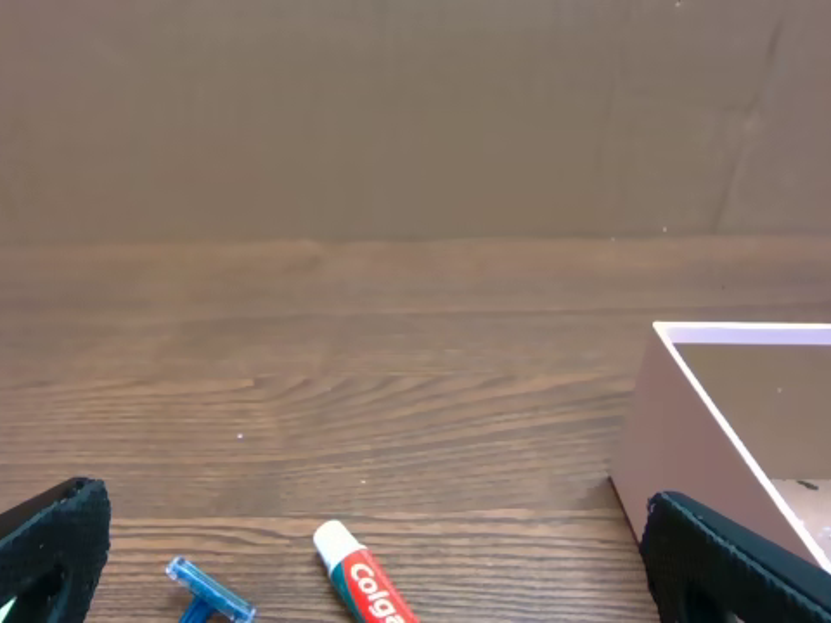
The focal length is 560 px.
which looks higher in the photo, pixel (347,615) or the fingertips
the fingertips
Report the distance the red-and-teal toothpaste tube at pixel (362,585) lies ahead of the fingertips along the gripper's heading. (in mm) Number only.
92
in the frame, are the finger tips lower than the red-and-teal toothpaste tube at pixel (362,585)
no
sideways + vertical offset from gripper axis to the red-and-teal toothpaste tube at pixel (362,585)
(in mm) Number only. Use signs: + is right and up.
[-4, -137]
